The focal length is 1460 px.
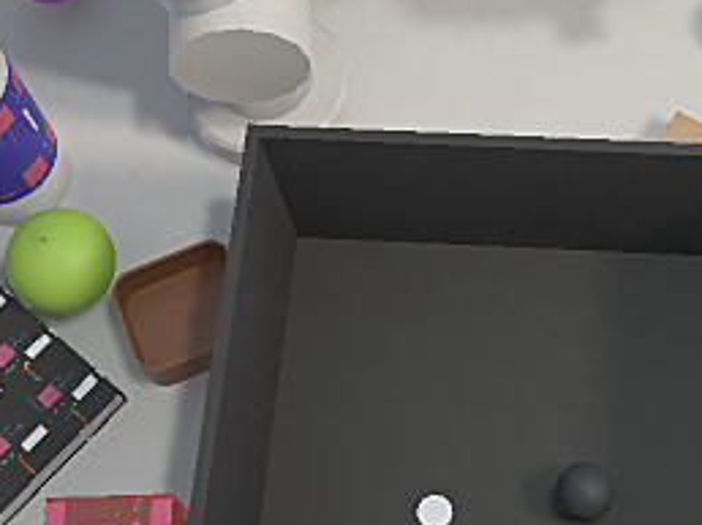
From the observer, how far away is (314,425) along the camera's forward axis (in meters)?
1.109

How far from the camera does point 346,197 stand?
109.6 cm

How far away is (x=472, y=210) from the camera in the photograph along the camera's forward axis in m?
1.094

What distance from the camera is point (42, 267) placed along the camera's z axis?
3.652 ft

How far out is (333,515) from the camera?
3.540ft

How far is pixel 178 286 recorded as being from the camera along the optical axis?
116.9 cm

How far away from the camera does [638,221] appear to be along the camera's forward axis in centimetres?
108.0
